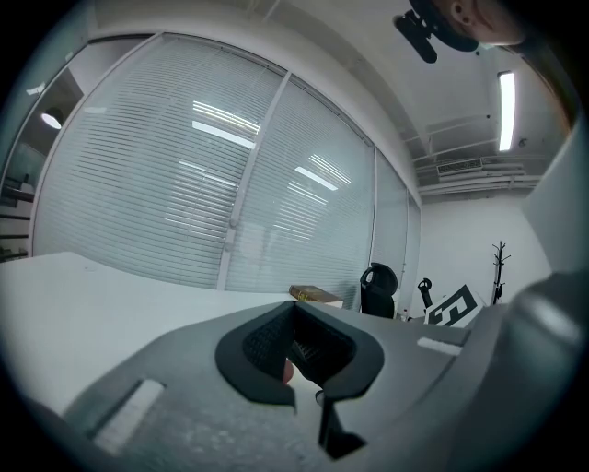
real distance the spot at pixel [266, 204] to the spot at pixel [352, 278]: 833 millimeters.
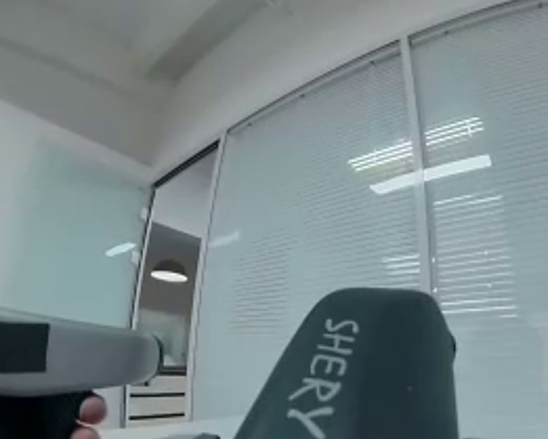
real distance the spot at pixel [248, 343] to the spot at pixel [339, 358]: 1170 millimeters.
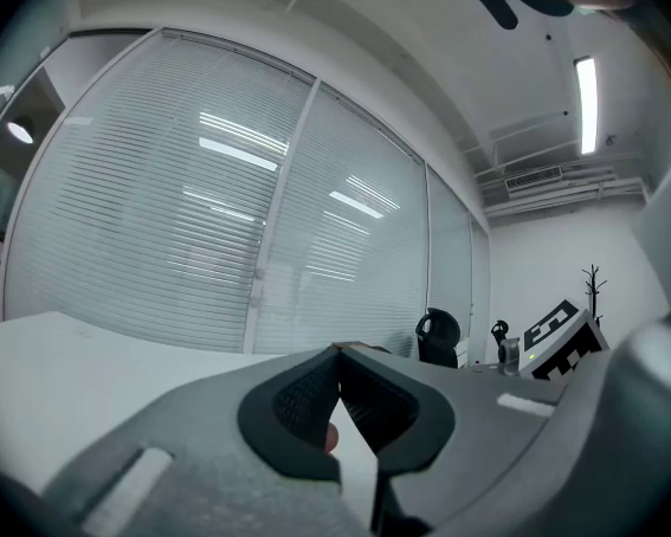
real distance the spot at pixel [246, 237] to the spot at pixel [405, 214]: 967 millimeters.
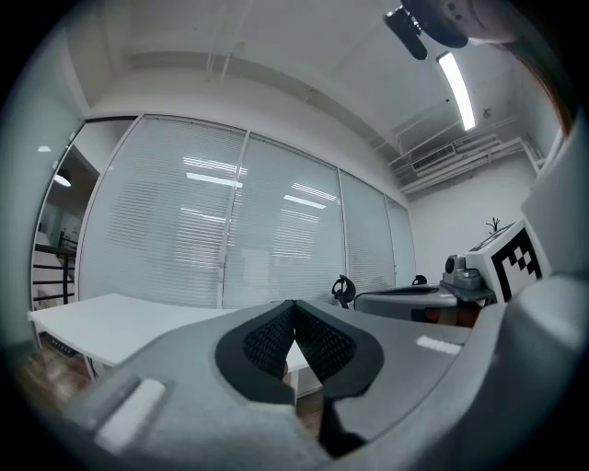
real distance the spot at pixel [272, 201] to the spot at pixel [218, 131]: 827 millimeters.
